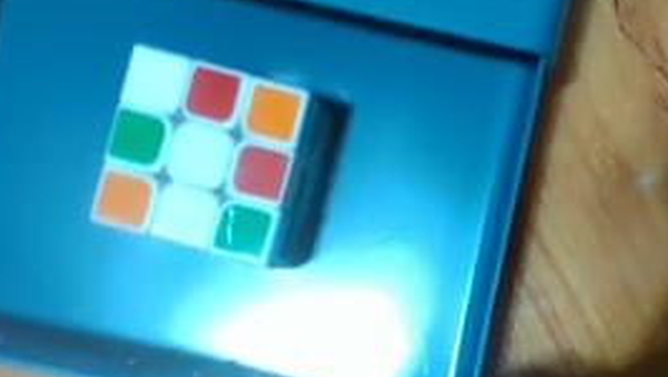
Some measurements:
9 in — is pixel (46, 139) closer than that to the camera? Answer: nope
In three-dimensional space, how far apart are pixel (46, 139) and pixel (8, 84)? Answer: around 0.9 in
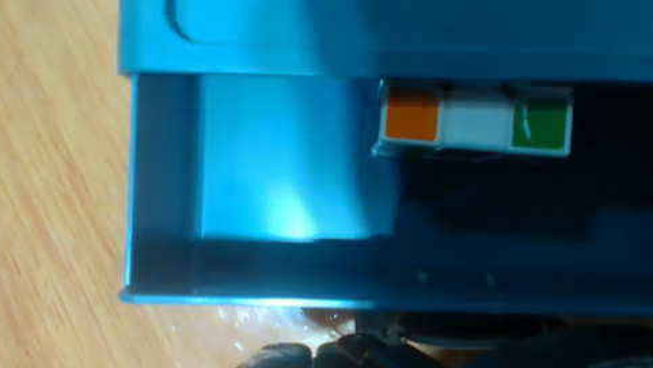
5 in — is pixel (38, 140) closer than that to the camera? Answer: nope
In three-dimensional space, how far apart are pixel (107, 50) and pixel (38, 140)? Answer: around 1.8 in
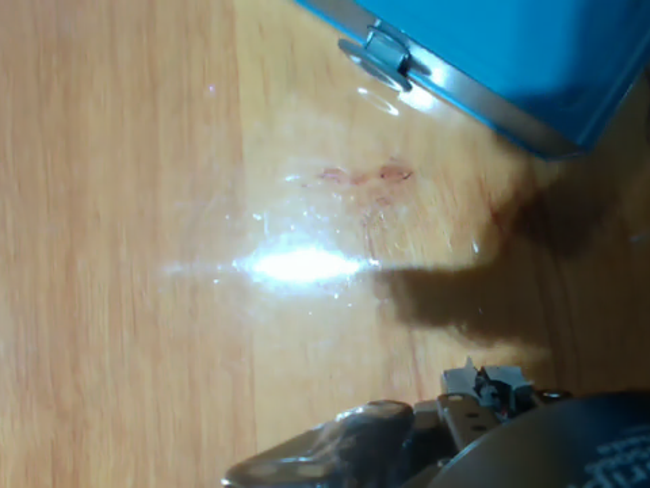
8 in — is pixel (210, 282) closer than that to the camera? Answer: nope
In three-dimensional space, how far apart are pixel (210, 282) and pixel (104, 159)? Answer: around 3.5 in
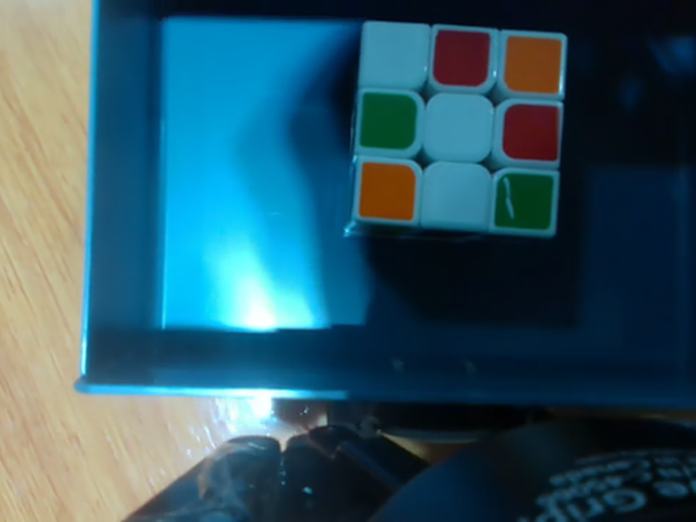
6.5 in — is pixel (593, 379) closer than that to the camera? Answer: nope
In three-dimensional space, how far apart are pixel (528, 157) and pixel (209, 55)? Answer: around 4.7 in
